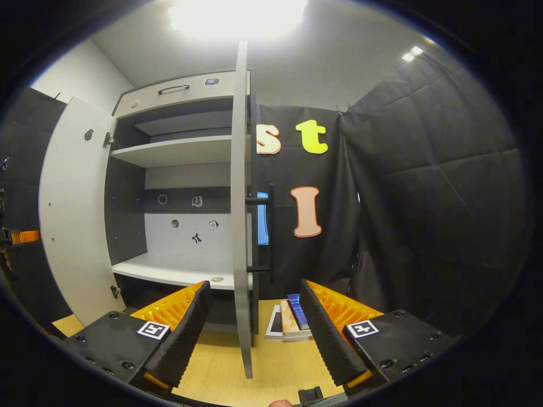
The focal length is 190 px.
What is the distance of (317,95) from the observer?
3.525 feet

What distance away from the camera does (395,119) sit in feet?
1.917

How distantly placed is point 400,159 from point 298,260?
77.7 cm

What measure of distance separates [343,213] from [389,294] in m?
0.593

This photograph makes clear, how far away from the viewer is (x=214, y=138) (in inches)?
15.33

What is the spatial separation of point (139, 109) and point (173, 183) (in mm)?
362

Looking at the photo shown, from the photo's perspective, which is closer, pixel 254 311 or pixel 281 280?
pixel 254 311

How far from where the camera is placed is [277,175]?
98.3cm

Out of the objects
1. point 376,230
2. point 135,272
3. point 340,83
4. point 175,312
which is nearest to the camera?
point 175,312

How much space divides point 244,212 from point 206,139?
30.5 centimetres

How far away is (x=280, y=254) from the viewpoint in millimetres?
941

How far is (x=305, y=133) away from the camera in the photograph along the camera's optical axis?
3.422 ft

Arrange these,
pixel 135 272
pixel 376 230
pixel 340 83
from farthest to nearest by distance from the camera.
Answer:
pixel 340 83
pixel 376 230
pixel 135 272

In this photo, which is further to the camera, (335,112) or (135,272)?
(335,112)

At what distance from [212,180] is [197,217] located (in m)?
0.171

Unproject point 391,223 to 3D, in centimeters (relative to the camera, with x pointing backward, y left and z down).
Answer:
(-73.0, -57.6, 10.3)

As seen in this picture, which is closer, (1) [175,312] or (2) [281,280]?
(1) [175,312]

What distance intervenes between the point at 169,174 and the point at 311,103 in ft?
3.453

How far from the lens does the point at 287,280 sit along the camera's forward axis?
0.937 metres

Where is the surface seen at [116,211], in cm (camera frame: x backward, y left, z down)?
(-43.9, 51.2, 2.5)

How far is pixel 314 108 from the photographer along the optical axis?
3.512 feet

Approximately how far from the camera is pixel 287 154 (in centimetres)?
100.8

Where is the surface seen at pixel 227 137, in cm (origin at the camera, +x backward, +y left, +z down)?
(-39.2, 10.2, -17.7)
